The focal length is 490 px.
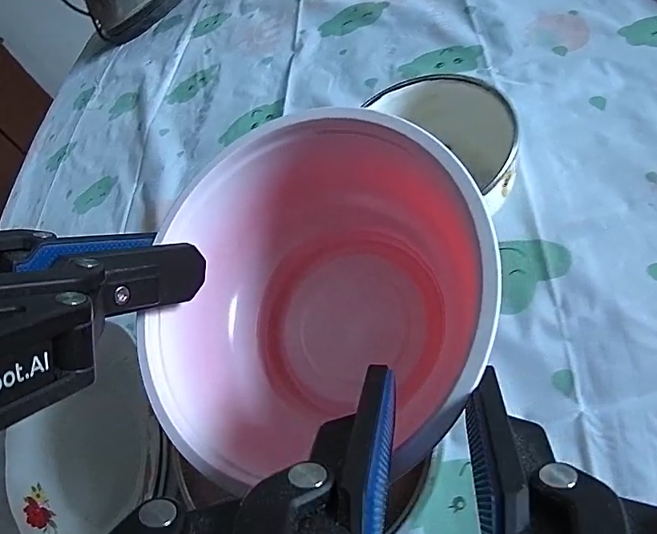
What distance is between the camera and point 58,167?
56.4cm

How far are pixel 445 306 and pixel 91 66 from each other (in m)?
0.783

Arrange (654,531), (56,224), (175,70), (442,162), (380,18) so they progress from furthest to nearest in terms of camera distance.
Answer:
1. (175,70)
2. (56,224)
3. (380,18)
4. (442,162)
5. (654,531)

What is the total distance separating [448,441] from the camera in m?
0.224

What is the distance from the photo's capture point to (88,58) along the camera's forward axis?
2.462 feet

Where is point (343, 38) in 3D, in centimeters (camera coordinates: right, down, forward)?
(0.7, -21.1, 42.5)

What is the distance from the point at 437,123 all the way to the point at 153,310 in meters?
0.218

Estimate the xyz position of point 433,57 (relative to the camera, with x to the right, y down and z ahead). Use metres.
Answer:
(0.079, -0.167, 0.361)

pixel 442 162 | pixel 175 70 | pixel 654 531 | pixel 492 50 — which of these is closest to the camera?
pixel 654 531

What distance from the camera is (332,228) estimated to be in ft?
0.594

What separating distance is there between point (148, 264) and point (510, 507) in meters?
0.115

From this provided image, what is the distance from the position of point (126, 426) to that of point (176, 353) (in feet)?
0.578

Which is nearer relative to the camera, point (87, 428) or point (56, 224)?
point (87, 428)

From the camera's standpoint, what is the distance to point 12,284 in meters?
0.092

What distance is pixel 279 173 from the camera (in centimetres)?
16.9

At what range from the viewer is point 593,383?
20.5 cm

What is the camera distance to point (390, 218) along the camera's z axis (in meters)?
0.165

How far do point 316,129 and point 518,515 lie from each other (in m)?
0.127

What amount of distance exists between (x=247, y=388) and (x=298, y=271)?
0.048 m

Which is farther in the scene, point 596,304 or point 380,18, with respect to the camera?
point 380,18

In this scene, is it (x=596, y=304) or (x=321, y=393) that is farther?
(x=596, y=304)

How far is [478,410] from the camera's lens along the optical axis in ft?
0.325

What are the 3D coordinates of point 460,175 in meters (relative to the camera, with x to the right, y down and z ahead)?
(0.035, -0.025, 0.126)
